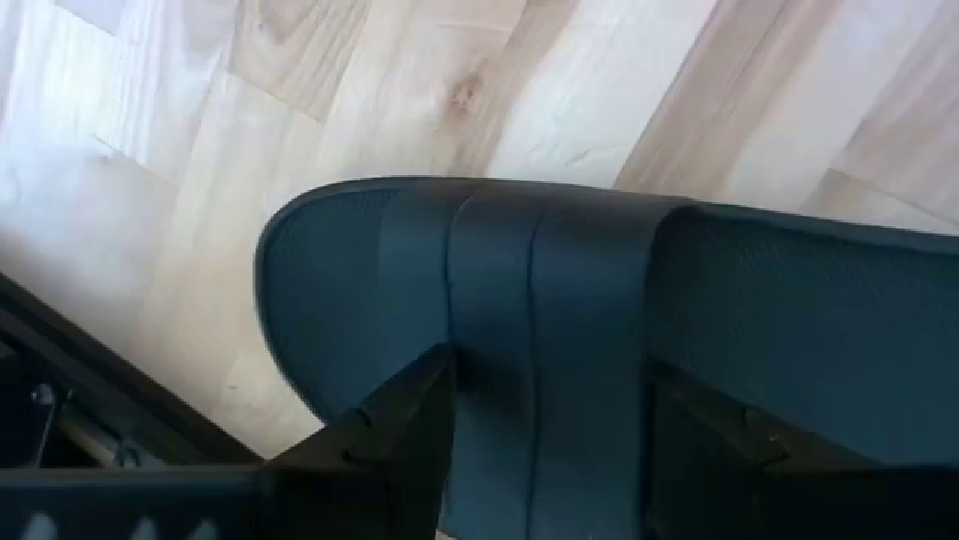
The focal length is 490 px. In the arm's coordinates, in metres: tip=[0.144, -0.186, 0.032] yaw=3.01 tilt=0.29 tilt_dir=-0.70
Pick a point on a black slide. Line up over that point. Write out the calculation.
Black slide: pixel (600, 315)
Spot straight below the gripper: (528, 359)
Gap right in the picture ≈ 0.016 m
Gap up in the picture ≈ 0.012 m
Picture right, in the arm's axes = (cos(yaw), sin(yaw)) = (cos(3.01), sin(3.01)) = (-0.991, 0.131)
Picture up, in the arm's axes = (-sin(yaw), cos(yaw)) = (-0.131, -0.991)
Move = gap right · picture right + gap up · picture up = 0.016 · (-0.991, 0.131) + 0.012 · (-0.131, -0.991) = (-0.017, -0.010) m
New position = tip + move = (0.144, -0.186) + (-0.017, -0.010) = (0.127, -0.196) m
Length of the move = √((-0.017)² + (-0.010)²) = 0.01972 m
Lined up before the move (within 0.02 m)? 0.01972 < 0.02, so yes
